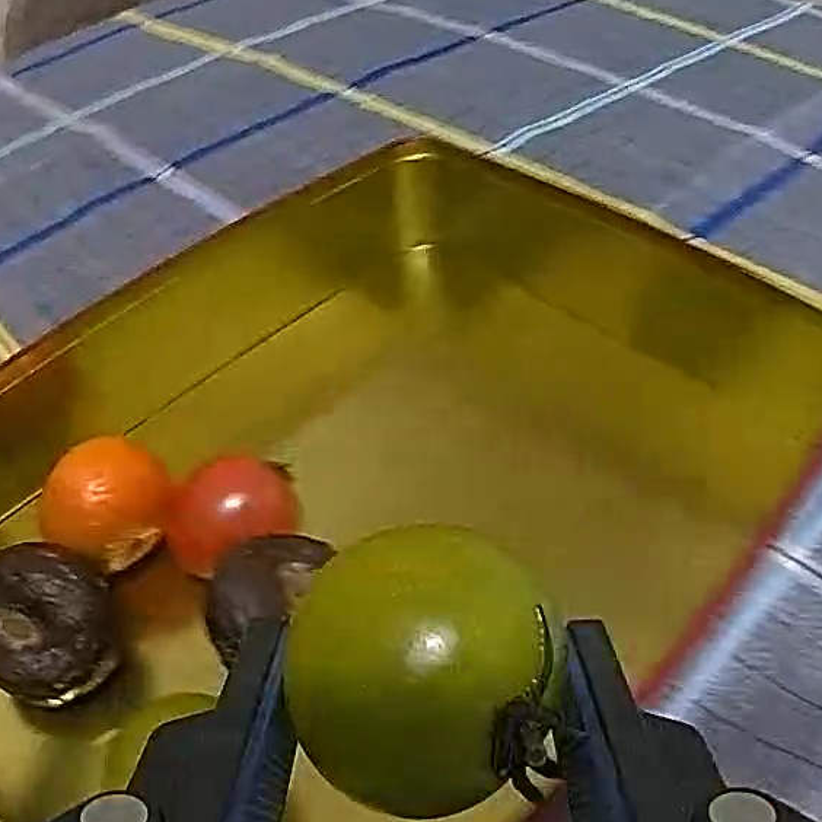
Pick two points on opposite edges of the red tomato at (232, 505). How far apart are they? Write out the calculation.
True size ≈ 3.5 cm
Endpoints: (167, 540), (290, 476)
Size in the image = √((290 - 167)² + (540 - 476)²) = 139 px
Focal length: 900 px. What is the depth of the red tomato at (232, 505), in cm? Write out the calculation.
Depth = focal length × true size / size in the image = 900 × 3.5 / 139 = 22.7 cm
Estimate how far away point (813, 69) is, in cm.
45.9
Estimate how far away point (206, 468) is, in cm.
22.1
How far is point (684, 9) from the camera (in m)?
0.524
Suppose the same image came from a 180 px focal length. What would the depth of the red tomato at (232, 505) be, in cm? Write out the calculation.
Depth = focal length × true size / size in the image = 180 × 3.5 / 139 = 4.5 cm
